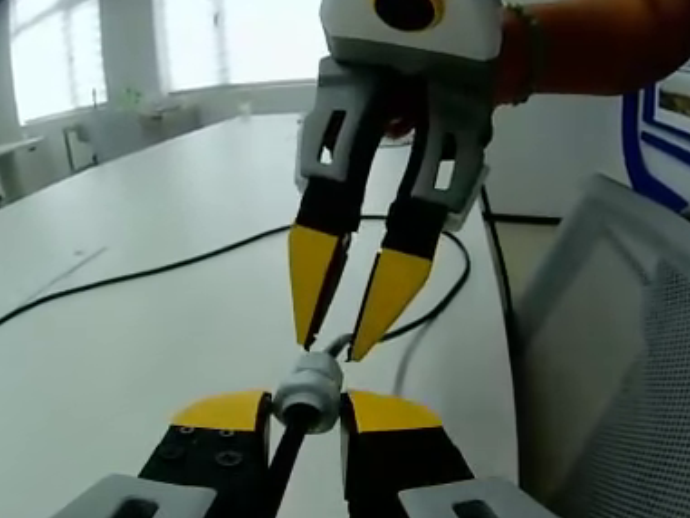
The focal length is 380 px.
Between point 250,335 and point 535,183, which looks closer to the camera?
point 250,335

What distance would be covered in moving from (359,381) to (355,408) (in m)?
0.21

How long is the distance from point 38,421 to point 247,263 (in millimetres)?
324

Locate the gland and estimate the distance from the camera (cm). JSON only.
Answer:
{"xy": [306, 395], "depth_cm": 11.5}

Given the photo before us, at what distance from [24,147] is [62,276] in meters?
3.23

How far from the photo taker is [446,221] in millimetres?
154

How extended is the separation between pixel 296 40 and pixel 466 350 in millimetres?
2549

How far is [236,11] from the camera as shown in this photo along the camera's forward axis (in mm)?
2279

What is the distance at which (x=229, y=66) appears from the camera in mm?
2486

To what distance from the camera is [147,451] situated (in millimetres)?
229

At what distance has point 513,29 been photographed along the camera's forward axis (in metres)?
0.18

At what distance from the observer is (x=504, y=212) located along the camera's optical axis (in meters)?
2.43

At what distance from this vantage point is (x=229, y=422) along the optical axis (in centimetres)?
8.8

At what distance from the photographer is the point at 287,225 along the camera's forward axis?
1.944 feet

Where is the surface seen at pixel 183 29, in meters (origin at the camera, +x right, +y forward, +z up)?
(-1.240, 2.421, 1.791)

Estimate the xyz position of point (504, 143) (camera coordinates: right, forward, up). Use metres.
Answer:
(1.038, 2.231, 0.707)

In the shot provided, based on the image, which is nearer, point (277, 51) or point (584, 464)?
point (584, 464)

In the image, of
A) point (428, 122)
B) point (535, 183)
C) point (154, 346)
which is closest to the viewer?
point (428, 122)
